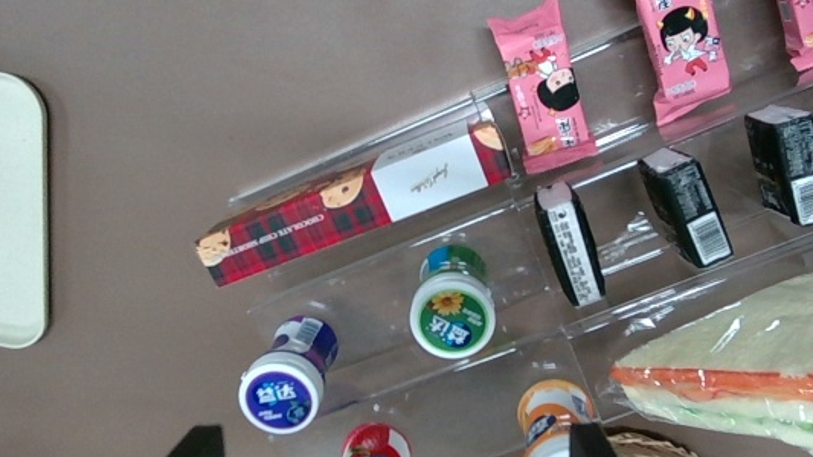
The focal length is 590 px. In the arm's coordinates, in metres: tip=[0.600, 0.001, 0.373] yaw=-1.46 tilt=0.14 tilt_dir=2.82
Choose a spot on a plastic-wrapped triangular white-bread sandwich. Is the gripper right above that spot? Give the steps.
Plastic-wrapped triangular white-bread sandwich: at (771, 367)
Spot straight below the gripper: (449, 205)
Error right in the image ~ 0.180 m
Error up in the image ~ -0.067 m
Image right, in the arm's axes = (cos(yaw), sin(yaw)) = (cos(-1.46), sin(-1.46)) = (0.111, -0.994)
Image up, in the arm's axes = (-sin(yaw), cos(yaw)) = (0.994, 0.111)
Move = error right * image right + error up * image up = 0.180 * (0.111, -0.994) + (-0.067) * (0.994, 0.111) = (-0.047, -0.186) m
New position = tip + move = (0.600, 0.001) + (-0.047, -0.186) = (0.553, -0.185) m
Length of the move = sqrt((-0.047)**2 + (-0.186)**2) = 0.192 m
Lined up (within 0.02 m)? 0.192 >= 0.02, so no
